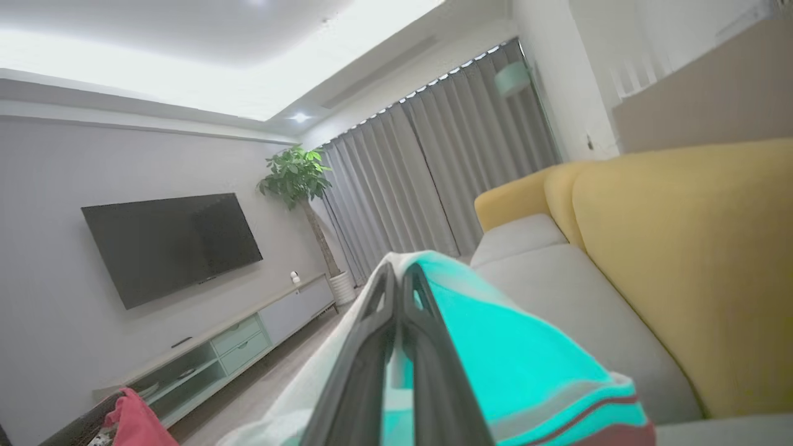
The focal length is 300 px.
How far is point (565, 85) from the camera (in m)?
2.090
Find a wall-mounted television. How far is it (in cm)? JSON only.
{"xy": [173, 244], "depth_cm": 229.0}
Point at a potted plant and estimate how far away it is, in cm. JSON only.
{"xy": [293, 176], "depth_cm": 347.9}
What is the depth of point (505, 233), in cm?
230.4
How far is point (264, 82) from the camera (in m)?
2.906
